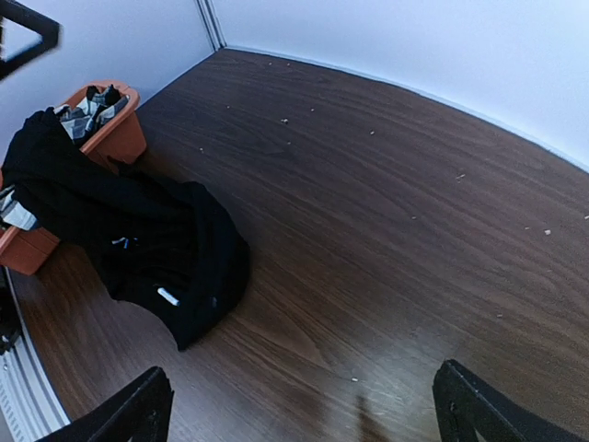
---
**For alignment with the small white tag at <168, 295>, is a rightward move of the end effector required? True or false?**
false

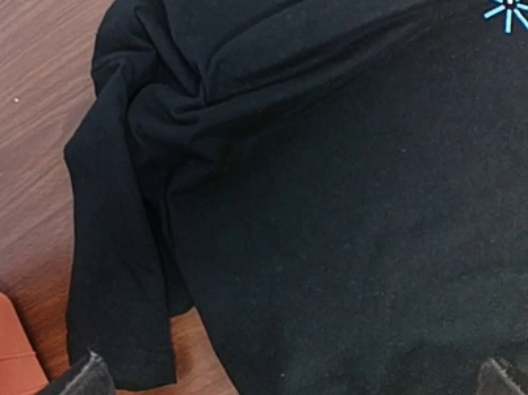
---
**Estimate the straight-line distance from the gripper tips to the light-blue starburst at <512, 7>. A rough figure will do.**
Distance from the fingertips to the light-blue starburst at <512, 7>: 31 centimeters.

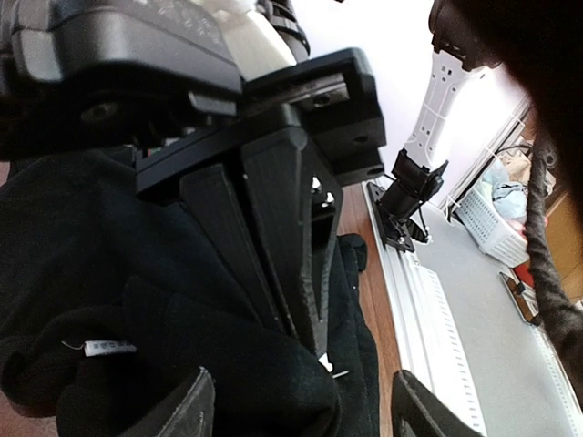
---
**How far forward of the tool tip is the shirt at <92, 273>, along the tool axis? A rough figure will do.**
Moving straight along its axis, the tool tip reaches the level of the shirt at <92, 273> after 11 centimeters.

